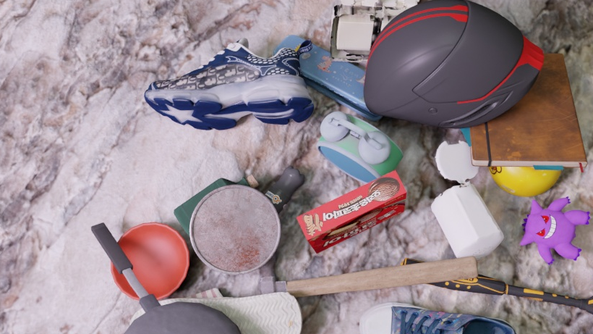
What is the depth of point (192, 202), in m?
0.996
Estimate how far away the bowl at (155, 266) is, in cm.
102.7
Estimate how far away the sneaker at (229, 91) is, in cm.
104.4
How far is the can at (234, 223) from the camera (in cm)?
97.6
